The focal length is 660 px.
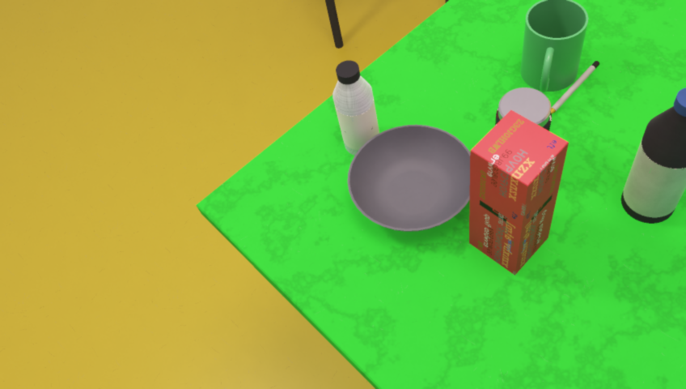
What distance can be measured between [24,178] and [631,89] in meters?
1.818

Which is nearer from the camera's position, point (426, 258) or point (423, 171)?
point (426, 258)

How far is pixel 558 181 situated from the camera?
28.41 inches

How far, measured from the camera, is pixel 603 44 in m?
0.996

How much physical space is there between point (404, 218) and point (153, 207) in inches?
48.70

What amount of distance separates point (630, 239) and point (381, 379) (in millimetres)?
355

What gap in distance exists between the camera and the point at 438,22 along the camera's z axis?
1076 mm

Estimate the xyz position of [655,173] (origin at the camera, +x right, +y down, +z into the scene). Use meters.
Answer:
(0.354, -0.024, 0.744)

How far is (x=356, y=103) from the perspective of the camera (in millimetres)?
859

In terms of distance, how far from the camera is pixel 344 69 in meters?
0.839

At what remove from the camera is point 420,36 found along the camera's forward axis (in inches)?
41.92

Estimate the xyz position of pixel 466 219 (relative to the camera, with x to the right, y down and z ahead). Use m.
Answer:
(0.163, 0.033, 0.867)

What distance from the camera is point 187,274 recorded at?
179.2 centimetres

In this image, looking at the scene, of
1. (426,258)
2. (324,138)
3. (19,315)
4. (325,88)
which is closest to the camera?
(426,258)

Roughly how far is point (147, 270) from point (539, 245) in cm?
127.8

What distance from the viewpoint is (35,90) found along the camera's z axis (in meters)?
2.293
